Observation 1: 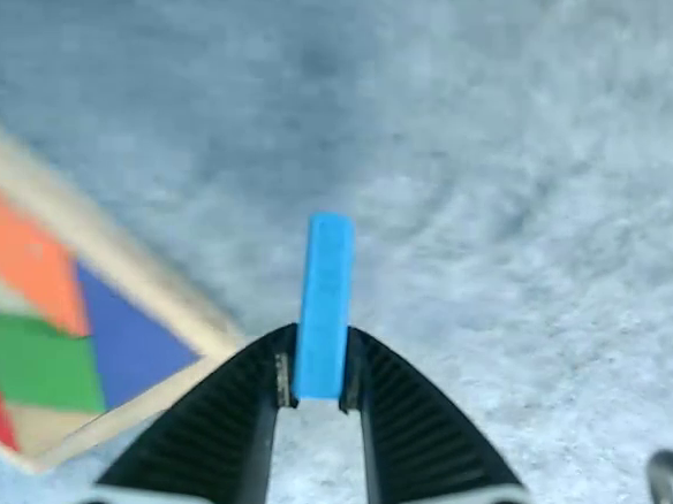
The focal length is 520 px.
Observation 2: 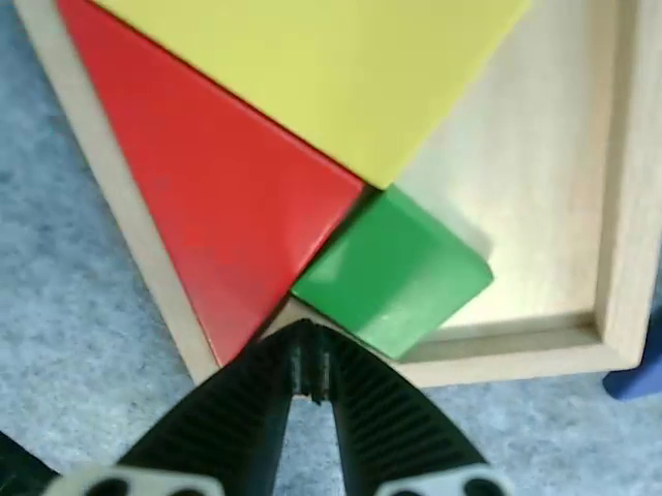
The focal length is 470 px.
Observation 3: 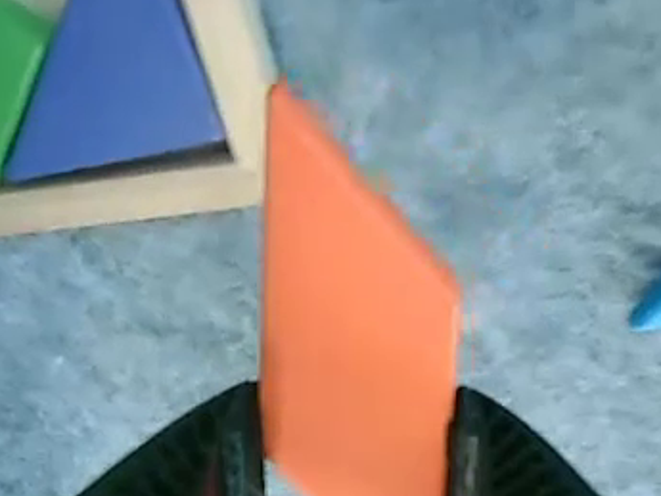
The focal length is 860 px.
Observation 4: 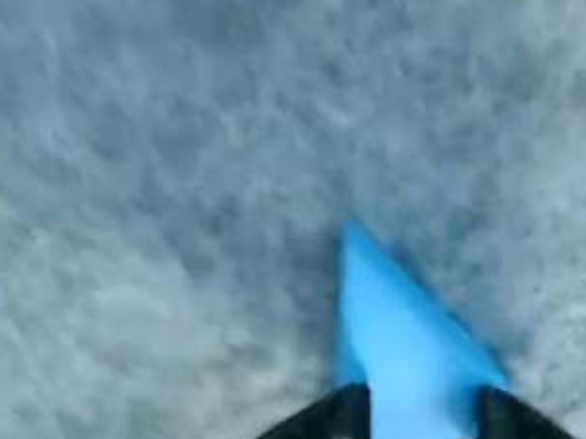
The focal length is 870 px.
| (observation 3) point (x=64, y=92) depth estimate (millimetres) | 159 |
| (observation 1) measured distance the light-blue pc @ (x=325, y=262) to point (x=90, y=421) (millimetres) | 130 |
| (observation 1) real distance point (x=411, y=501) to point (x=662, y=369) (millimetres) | 120 |
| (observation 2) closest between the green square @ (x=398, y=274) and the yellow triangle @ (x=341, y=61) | yellow triangle |
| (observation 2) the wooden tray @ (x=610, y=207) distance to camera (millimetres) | 100 |
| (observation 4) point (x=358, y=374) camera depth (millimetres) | 118 |
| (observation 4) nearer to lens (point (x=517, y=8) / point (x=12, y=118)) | point (x=517, y=8) |
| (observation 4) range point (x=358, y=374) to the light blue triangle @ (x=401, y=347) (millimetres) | 8 |
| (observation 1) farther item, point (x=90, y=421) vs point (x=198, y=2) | point (x=90, y=421) |
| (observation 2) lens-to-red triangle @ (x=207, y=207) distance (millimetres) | 103 |
